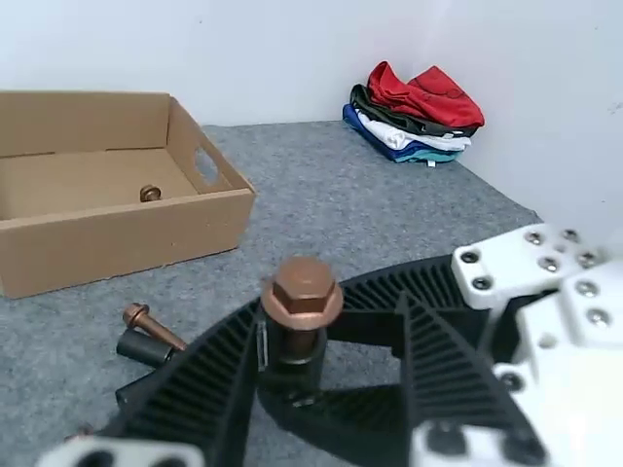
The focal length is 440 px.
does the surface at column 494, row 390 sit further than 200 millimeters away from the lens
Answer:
no
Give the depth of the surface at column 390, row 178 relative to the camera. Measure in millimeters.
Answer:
approx. 629 millimeters
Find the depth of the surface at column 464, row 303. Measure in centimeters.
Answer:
approx. 13.0 centimeters
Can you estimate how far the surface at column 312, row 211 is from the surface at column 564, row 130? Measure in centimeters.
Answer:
approx. 39.4 centimeters
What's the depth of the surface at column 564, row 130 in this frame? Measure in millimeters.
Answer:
approx. 624 millimeters
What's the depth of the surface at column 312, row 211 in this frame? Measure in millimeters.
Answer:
approx. 504 millimeters
